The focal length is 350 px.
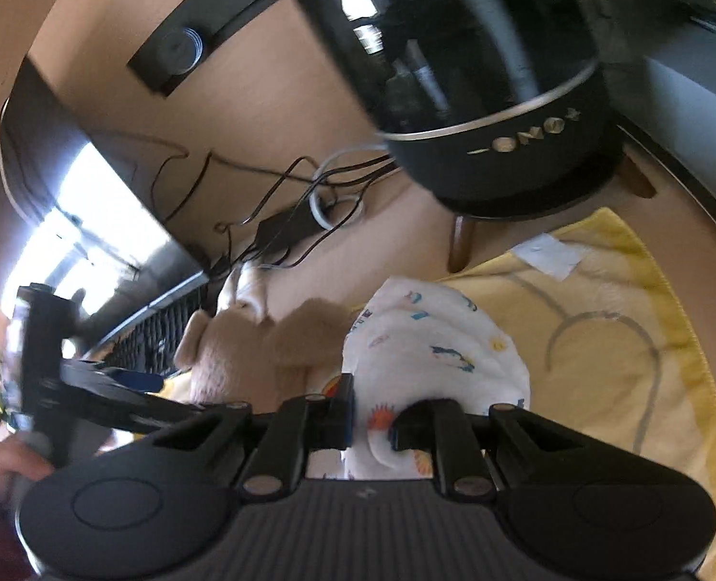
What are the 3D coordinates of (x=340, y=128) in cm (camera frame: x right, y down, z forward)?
(-2.4, -21.1, 43.6)

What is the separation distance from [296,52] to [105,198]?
0.295 m

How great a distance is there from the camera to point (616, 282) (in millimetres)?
220

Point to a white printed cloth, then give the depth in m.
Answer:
(430,344), 0.115 m

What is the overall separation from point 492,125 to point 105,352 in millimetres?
804

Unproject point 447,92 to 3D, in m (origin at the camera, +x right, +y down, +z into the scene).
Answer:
(0.051, -0.117, 0.184)

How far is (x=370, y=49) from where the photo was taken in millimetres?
185

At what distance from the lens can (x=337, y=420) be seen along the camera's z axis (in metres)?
0.092

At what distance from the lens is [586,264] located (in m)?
0.243

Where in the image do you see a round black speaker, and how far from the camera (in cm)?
(507, 133), 18.5 cm

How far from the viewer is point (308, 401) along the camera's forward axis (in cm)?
9.4

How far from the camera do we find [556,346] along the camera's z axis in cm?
22.7

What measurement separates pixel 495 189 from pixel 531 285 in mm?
88

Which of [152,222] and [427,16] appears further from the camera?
[152,222]

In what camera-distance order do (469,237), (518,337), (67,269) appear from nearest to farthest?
1. (518,337)
2. (469,237)
3. (67,269)

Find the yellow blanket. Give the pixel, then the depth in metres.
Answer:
(622, 358), 0.191 metres

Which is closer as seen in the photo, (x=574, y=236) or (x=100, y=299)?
(x=574, y=236)

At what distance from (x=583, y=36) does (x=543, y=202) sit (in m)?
0.126

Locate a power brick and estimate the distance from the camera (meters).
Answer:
(291, 224), 0.514 meters

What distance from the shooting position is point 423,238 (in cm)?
38.1

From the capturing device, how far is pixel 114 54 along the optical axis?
32.5 centimetres
